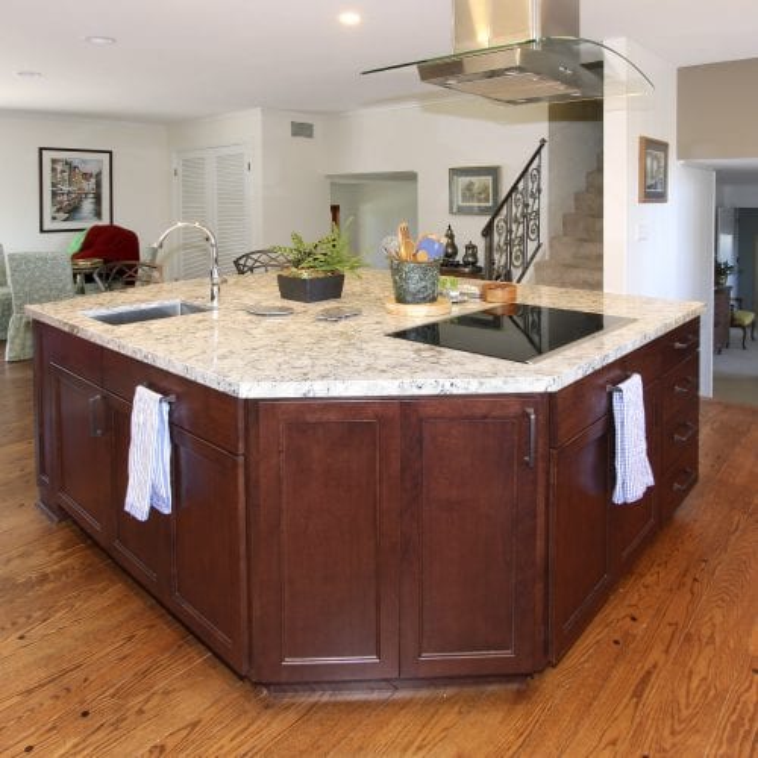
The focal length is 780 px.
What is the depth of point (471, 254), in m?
6.75
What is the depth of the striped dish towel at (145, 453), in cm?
219.3
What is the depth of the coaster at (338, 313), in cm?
292.0
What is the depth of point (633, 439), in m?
2.33
